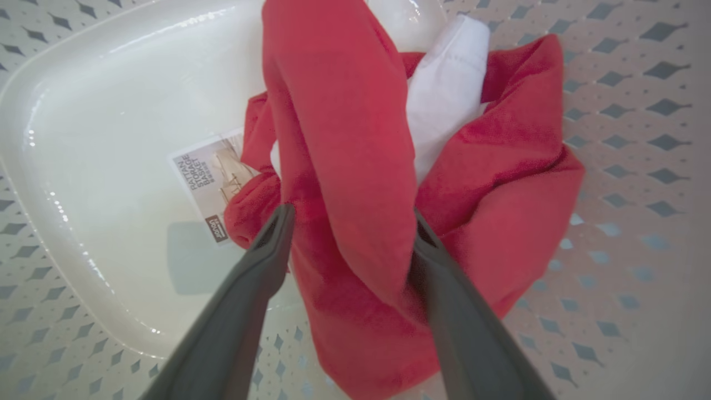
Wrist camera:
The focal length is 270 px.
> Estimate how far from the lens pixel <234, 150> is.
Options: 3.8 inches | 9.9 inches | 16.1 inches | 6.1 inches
6.1 inches
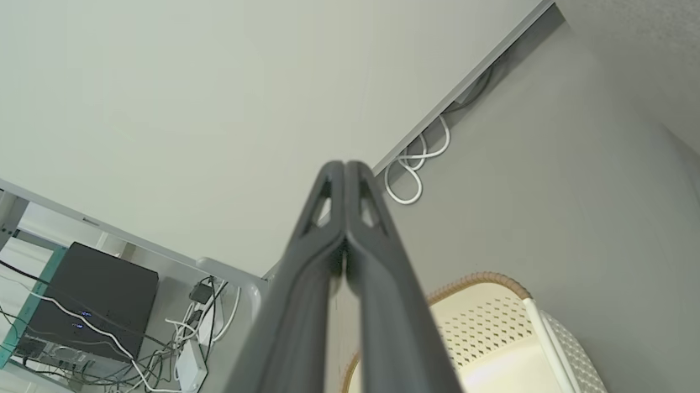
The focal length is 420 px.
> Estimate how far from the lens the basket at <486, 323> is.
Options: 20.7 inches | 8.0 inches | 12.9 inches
20.7 inches
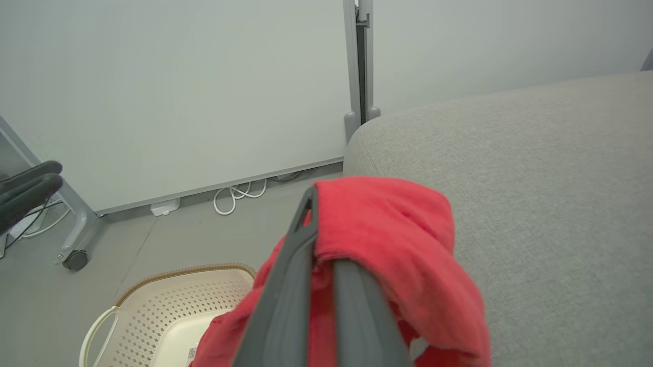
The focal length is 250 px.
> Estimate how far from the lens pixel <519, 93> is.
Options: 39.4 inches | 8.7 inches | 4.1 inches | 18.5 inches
18.5 inches
